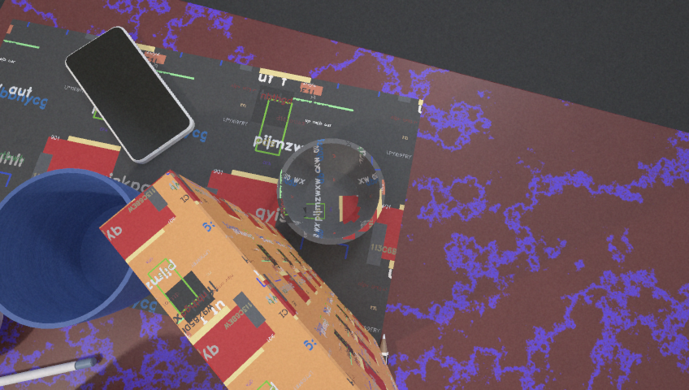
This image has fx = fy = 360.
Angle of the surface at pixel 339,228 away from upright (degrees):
37
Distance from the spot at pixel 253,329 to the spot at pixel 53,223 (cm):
28.2
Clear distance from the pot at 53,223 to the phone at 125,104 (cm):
3.4
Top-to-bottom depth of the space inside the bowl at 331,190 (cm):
3.1
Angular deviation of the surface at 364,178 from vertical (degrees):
35
